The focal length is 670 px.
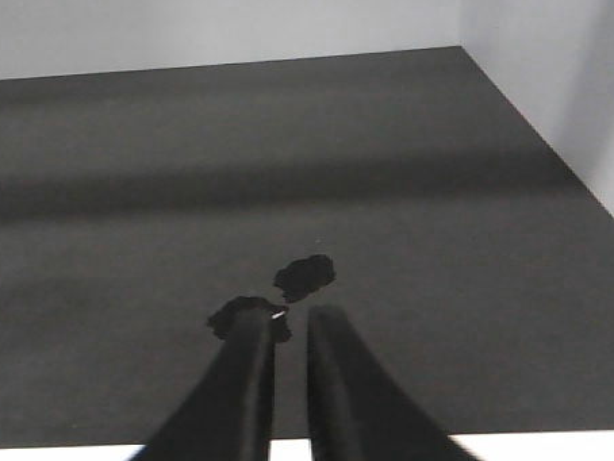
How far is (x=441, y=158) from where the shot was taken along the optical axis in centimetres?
60.8

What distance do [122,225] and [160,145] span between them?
169 millimetres

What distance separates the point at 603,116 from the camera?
1.696 ft

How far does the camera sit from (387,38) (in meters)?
0.941

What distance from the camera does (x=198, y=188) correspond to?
0.583 metres

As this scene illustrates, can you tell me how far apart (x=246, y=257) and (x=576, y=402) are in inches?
9.14

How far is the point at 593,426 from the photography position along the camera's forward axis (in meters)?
0.332

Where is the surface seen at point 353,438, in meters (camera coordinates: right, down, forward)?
(0.005, 0.023, 0.076)

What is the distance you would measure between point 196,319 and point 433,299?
5.86 inches

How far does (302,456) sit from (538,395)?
0.438 feet

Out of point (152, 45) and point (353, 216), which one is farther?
point (152, 45)

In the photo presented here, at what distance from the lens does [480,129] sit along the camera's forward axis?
0.660 metres

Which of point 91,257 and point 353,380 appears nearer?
point 353,380

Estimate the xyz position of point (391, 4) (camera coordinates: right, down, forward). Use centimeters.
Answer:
(11.8, -31.6, 91.8)

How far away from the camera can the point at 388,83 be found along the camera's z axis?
2.646ft

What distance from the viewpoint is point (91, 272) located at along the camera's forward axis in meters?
0.472

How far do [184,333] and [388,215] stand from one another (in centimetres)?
19.3

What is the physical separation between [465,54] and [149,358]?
66.7cm

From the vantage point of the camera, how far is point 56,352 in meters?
0.398

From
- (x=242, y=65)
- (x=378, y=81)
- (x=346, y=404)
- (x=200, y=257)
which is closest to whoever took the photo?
(x=346, y=404)

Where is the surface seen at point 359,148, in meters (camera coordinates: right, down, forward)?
(0.050, -0.080, 0.641)

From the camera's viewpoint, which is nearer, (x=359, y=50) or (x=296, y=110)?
(x=296, y=110)

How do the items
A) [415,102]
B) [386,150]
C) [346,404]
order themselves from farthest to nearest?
1. [415,102]
2. [386,150]
3. [346,404]
